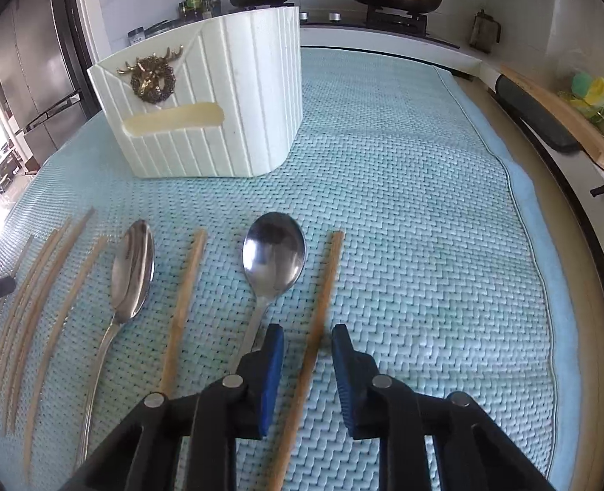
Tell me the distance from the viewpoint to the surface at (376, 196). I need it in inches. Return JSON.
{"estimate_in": 7.1}
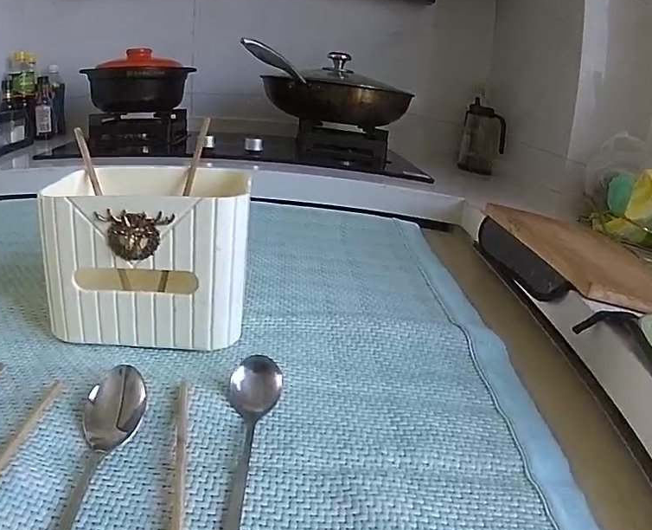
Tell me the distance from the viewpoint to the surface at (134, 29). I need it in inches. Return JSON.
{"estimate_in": 49.6}
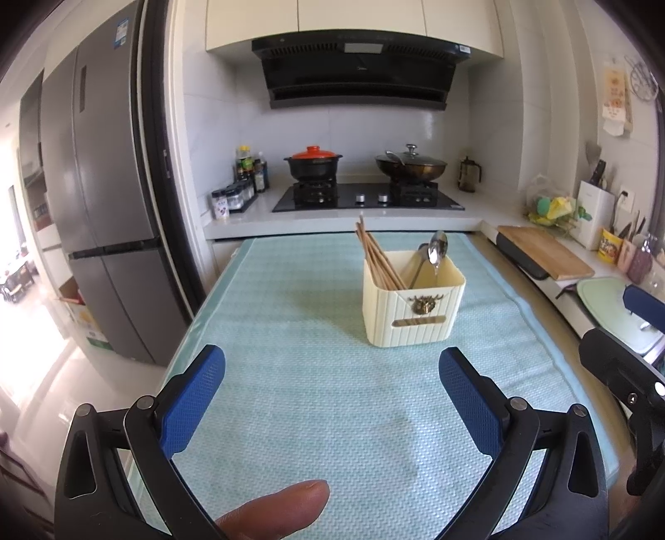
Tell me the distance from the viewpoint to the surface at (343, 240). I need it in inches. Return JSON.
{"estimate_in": 31.2}
